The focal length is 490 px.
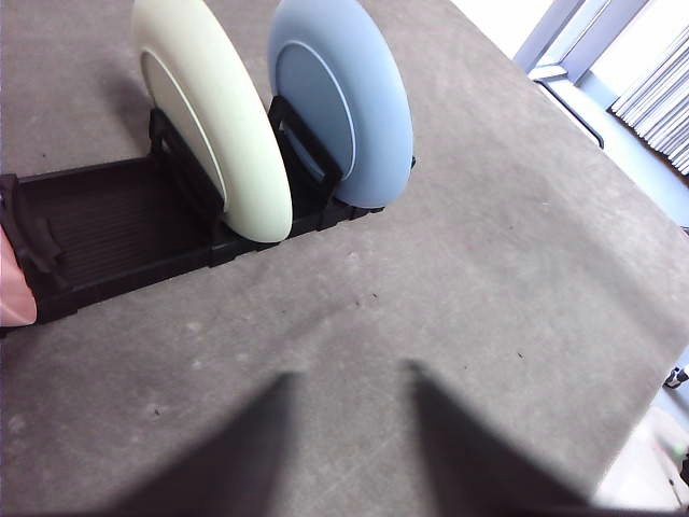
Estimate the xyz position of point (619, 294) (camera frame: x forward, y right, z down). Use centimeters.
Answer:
(63.7, 34.5, 4.6)

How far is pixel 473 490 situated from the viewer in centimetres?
7.1

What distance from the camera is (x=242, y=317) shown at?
39.7cm

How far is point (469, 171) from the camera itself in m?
0.662

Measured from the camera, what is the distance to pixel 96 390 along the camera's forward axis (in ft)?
1.061

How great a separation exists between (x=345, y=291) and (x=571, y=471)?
260 millimetres

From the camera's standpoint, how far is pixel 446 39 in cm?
87.8

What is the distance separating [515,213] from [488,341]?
8.93 inches

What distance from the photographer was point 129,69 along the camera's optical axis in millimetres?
509

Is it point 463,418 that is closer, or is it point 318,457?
point 318,457

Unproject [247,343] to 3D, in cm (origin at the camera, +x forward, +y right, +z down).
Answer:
(38.5, -8.3, 6.6)

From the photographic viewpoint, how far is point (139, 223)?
0.401m

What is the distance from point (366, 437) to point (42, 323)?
0.244 metres

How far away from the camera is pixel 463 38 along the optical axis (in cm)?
91.1

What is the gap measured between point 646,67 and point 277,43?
3325 mm

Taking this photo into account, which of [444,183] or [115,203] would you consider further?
[444,183]

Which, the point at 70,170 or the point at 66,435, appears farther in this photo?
the point at 70,170

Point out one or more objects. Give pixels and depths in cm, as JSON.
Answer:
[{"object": "rack", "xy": [117, 225], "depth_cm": 39.2}]
